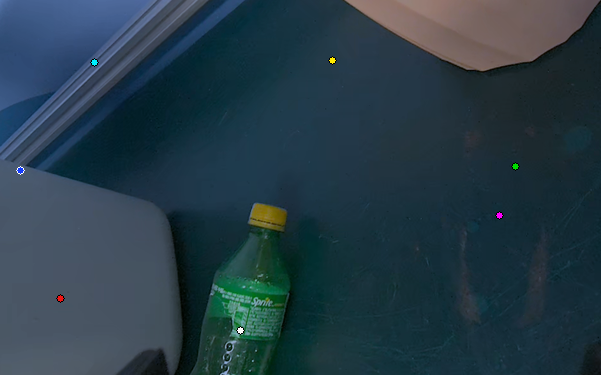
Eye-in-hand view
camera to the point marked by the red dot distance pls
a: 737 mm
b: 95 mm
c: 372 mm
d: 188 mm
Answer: c
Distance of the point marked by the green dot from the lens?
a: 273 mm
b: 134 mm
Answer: a
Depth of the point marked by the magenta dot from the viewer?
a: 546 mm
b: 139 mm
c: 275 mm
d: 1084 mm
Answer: c
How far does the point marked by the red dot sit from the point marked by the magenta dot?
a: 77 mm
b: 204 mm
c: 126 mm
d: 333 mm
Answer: d
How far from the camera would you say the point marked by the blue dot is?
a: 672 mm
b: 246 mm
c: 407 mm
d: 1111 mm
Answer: c
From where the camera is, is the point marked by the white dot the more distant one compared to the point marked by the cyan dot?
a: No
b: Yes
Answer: a
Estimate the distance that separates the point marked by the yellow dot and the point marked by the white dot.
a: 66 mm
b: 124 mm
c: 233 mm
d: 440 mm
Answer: c
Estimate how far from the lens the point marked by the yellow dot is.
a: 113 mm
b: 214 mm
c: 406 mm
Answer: c
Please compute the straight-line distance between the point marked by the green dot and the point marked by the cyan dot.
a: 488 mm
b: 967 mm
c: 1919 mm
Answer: a
